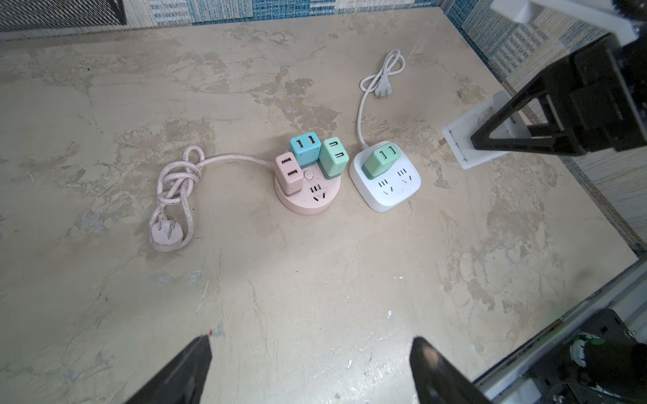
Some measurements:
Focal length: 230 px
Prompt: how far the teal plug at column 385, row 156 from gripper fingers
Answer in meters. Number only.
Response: 0.271

